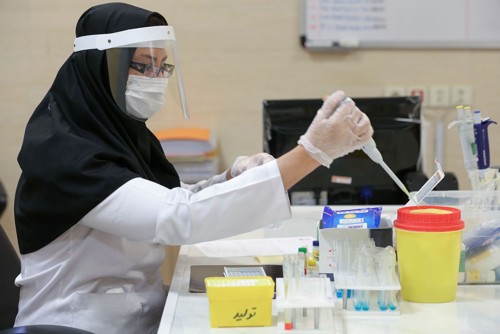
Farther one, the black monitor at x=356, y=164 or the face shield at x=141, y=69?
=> black monitor
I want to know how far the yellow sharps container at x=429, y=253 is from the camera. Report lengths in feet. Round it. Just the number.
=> 5
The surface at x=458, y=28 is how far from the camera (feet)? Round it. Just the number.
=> 10
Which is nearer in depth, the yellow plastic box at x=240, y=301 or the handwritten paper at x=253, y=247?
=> yellow plastic box
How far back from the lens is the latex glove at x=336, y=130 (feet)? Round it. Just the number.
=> 5
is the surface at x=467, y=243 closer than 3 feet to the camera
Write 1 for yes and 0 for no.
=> 0
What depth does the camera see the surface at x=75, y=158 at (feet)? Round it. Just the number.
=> 5
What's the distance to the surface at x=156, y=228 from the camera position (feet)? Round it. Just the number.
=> 5
